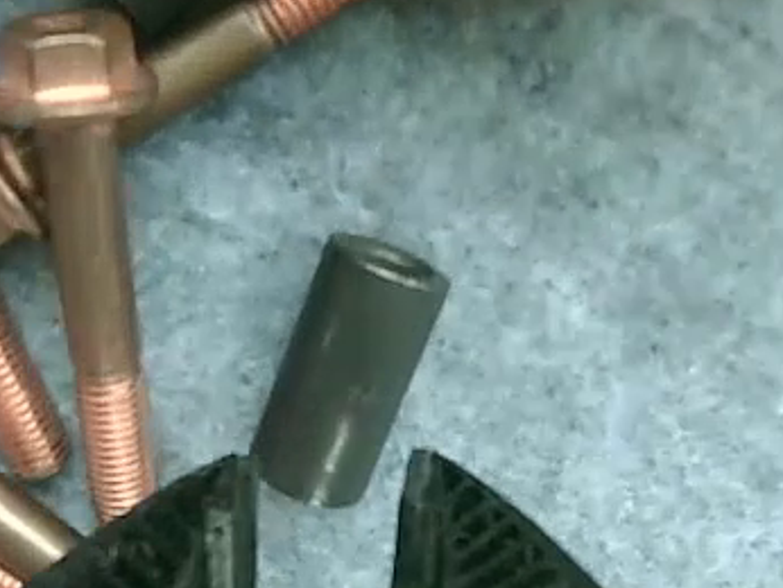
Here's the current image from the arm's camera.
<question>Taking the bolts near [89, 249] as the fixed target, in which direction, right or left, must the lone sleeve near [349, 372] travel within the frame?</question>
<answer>left</answer>
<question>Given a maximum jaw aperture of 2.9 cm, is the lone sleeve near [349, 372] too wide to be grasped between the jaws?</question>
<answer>no</answer>
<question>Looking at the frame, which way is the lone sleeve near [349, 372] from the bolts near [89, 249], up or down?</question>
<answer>down</answer>
